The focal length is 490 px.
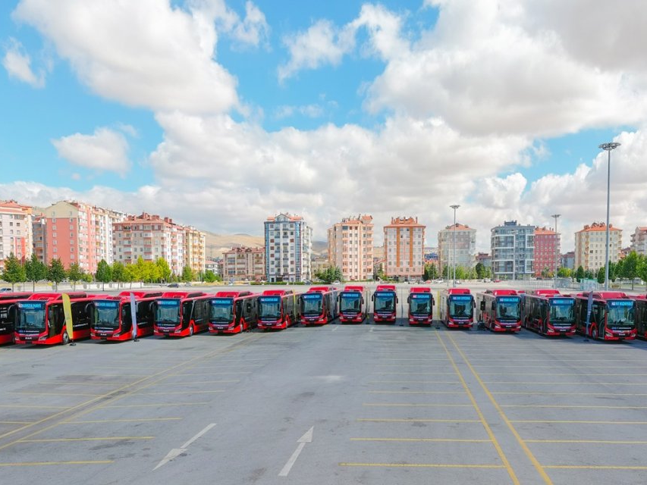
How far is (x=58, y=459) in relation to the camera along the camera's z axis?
35.2 ft

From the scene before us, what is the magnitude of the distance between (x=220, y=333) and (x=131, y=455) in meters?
23.4

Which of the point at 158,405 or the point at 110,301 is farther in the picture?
the point at 110,301

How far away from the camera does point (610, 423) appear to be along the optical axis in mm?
12379

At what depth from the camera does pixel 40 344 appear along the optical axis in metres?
29.5

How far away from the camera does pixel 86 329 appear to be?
31.9 m

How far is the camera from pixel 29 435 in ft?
41.2

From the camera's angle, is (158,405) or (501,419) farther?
(158,405)

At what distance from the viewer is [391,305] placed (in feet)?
125

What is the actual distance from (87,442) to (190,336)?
70.2ft

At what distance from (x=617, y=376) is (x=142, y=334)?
2755 centimetres

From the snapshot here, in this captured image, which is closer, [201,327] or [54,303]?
[54,303]

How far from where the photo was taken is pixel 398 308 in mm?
55255

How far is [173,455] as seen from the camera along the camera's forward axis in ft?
34.9

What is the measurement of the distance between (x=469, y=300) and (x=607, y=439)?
958 inches

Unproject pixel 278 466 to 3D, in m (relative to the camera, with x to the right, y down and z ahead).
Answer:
(-0.89, 4.52, 9.83)

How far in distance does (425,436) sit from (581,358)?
1470cm

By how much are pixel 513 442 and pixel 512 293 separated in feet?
82.7

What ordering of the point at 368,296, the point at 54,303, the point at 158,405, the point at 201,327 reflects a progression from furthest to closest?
the point at 368,296 > the point at 201,327 > the point at 54,303 > the point at 158,405

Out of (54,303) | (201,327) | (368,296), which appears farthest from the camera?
(368,296)

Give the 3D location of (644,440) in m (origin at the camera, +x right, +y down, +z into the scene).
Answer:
(7.56, 4.68, 11.03)

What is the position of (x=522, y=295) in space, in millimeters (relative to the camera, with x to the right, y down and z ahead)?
(16262, 4398, 38783)

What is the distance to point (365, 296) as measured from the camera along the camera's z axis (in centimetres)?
4762
